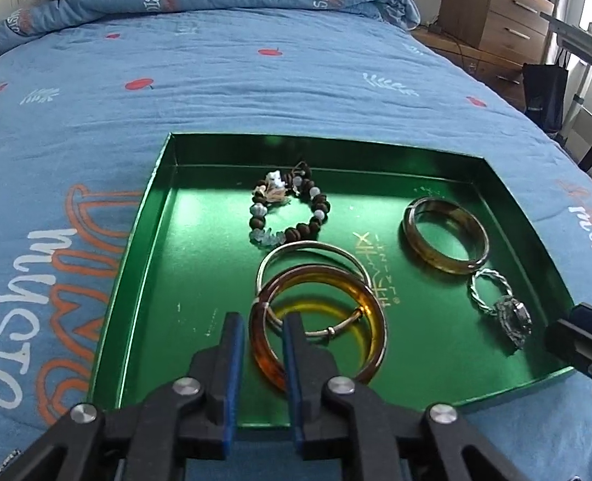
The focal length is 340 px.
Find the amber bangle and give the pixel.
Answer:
[317,327]

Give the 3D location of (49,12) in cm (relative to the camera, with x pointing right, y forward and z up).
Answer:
(-79.1, 68.8, 75.5)

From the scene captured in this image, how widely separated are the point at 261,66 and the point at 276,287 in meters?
0.42

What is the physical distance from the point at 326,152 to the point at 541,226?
24.3 cm

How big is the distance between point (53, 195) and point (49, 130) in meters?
0.15

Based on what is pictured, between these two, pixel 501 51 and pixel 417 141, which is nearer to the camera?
pixel 417 141

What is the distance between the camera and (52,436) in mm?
51

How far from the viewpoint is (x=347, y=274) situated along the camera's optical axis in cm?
19.3

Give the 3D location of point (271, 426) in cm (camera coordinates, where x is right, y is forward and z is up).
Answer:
(-0.8, 11.9, -7.4)

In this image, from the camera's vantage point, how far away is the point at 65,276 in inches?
7.35

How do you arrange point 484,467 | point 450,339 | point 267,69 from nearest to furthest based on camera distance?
point 484,467 < point 450,339 < point 267,69

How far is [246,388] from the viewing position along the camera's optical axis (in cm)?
15.9

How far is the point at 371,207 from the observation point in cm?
26.7

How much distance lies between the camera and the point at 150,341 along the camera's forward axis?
168 millimetres

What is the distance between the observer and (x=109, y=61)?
483 millimetres

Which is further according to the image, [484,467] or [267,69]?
[267,69]

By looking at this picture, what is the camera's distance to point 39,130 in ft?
1.02

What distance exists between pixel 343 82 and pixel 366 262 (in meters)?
0.35
